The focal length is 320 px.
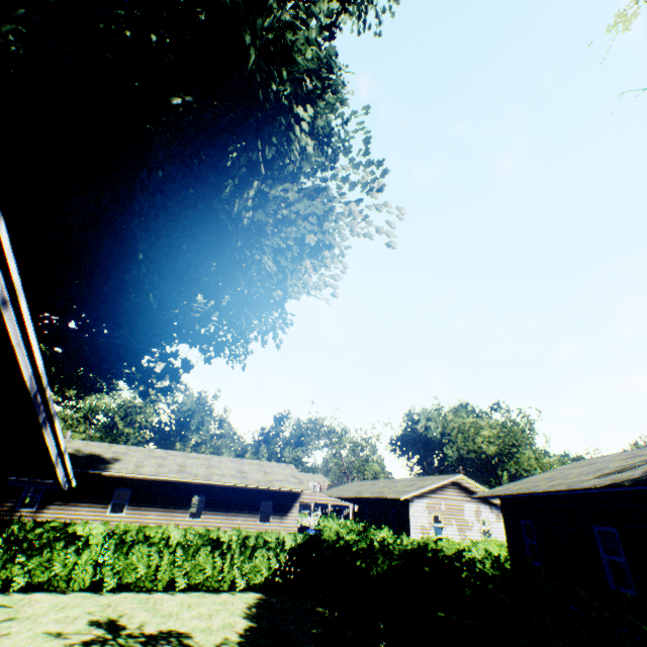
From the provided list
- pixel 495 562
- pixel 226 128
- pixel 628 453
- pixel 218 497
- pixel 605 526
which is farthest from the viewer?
pixel 218 497

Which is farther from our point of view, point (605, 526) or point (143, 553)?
point (143, 553)

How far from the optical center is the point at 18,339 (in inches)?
140

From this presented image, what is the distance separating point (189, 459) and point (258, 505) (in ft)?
23.4

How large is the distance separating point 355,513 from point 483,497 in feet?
71.0

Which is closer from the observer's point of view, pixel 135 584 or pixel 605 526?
pixel 605 526

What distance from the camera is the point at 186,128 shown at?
21.2 feet

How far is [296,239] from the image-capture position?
11.1 meters

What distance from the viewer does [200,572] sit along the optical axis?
13633mm

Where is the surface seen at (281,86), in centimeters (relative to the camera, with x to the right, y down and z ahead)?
(-83, -471, 643)

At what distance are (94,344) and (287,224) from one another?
11968 mm

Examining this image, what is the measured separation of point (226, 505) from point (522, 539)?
19.0 m

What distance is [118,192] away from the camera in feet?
32.2

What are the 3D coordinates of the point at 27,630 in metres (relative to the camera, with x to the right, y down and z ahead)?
(-8.11, 8.42, 8.88)

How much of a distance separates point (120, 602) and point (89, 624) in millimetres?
2395

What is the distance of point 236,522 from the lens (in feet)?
77.7

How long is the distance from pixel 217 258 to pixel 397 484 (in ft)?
104

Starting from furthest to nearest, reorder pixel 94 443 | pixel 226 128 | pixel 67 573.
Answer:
pixel 94 443
pixel 67 573
pixel 226 128

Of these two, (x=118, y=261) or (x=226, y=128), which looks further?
(x=118, y=261)

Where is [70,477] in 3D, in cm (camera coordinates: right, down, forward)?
(-469, 286, 599)

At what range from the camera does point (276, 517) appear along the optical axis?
2475cm

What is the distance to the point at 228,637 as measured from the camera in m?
9.43

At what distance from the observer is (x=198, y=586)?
13594 mm
